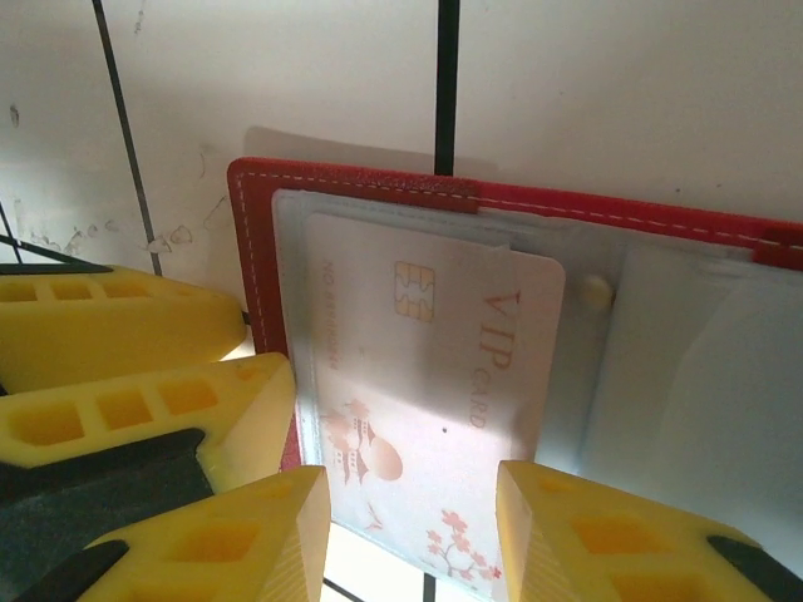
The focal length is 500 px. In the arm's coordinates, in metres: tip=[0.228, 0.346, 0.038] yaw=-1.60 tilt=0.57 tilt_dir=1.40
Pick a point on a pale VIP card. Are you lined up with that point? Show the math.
Pale VIP card: at (436, 326)
Spot straight below the gripper: (451, 443)
Error right in the image: about -0.004 m
Error up in the image: about 0.027 m
Image right, in the arm's axes = (cos(yaw), sin(yaw)) = (cos(-1.60), sin(-1.60)) = (-0.029, -1.000)
Image up, in the arm's axes = (-sin(yaw), cos(yaw)) = (1.000, -0.029)
Move = error right * image right + error up * image up = -0.004 * (-0.029, -1.000) + 0.027 * (1.000, -0.029) = (0.027, 0.003) m
Target = tip + move = (0.228, 0.346) + (0.027, 0.003) = (0.255, 0.349) m
Length of the move = sqrt(0.027^2 + 0.003^2) = 0.027 m
Lined up (within 0.02 m)? 0.027 >= 0.02, so no
